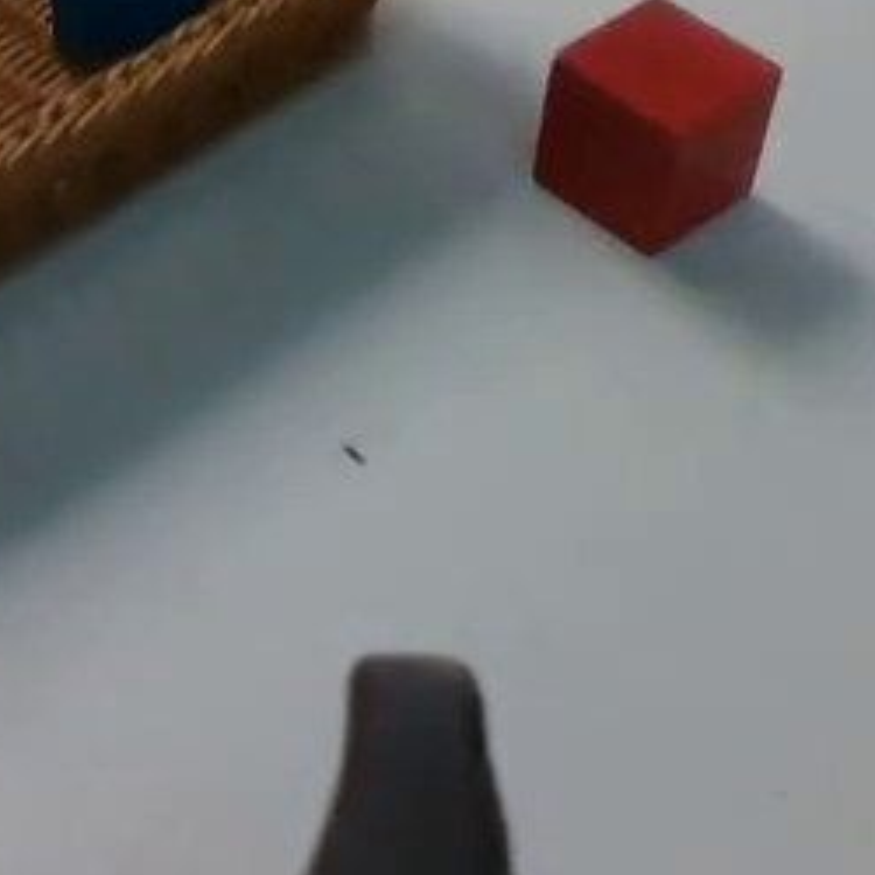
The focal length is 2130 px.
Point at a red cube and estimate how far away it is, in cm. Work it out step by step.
Position in the image: (659, 103)
Opposite edges: (597, 220), (710, 27)
Size in pixels = √((710 − 597)² + (220 − 27)²) = 224 px
Physical size ≈ 6.7 cm
Depth = focal length × physical size / size in pixels = 2130 × 6.7 / 224 = 63.7 cm
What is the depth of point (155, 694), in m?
0.518
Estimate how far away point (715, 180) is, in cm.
64.1
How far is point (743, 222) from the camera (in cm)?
65.6
